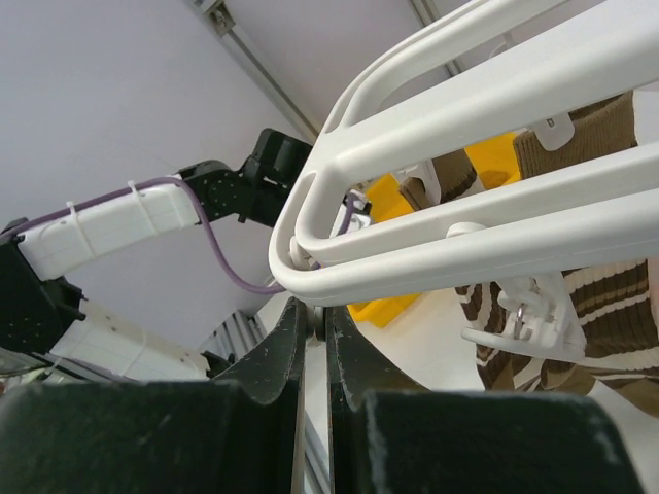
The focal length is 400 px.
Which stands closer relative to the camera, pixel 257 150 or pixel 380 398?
pixel 380 398

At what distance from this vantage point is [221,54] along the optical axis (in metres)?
0.699

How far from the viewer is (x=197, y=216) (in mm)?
487

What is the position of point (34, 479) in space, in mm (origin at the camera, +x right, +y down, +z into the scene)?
(-22, 17, 29)

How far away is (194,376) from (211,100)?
0.476 meters

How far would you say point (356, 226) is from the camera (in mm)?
465

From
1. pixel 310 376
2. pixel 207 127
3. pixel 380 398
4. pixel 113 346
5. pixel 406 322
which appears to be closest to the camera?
pixel 380 398

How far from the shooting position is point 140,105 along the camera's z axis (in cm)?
68.4

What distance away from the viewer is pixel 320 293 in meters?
0.132

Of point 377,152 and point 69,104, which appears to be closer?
point 377,152

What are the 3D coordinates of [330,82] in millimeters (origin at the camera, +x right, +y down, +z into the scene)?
(1, -336, 804)

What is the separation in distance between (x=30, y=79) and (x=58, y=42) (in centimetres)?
7.1

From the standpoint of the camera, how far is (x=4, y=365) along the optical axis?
2.272ft

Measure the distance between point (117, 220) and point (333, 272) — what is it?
41.2 centimetres

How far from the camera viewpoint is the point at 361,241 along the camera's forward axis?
0.130 metres

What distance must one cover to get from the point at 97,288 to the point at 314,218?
2.565 feet

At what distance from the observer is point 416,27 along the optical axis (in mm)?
828
